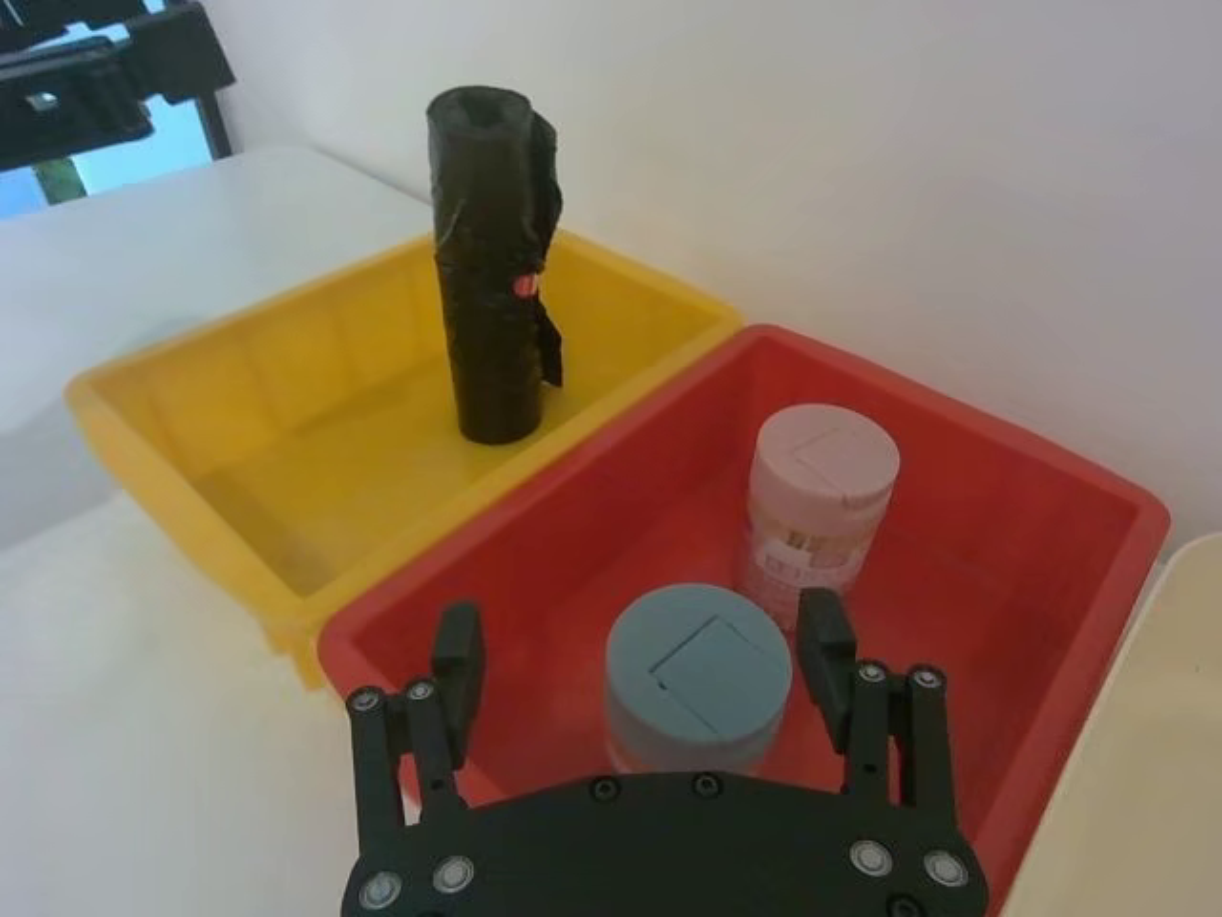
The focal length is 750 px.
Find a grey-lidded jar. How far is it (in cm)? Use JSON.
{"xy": [699, 681], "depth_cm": 18.9}
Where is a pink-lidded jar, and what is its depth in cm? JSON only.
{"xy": [816, 486], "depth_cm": 24.5}
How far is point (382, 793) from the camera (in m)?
0.13
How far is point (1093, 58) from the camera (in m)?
0.27
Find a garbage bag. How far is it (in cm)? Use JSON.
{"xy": [497, 268], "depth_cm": 30.5}
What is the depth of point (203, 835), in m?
0.24
